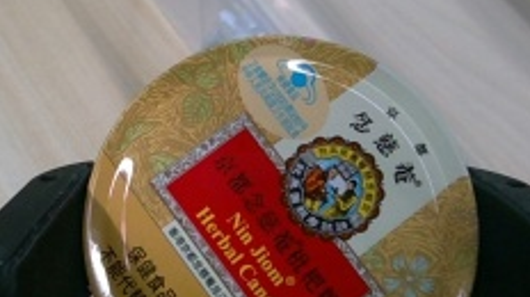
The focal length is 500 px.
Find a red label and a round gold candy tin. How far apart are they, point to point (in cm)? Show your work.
Red label: at (300, 282), depth ≈ 7.3 cm
Round gold candy tin: at (282, 209), depth ≈ 7.4 cm
Offset across the image ≈ 1.1 cm
Depth offset = 7.4 − 7.3 = 0.1 cm
Straight-line distance = √(offset across the image² + depth offset²) = √(1.1² + 0.1²) = 1.1 cm
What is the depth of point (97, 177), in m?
0.076
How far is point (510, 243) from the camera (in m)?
0.076
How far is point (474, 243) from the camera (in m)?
0.074
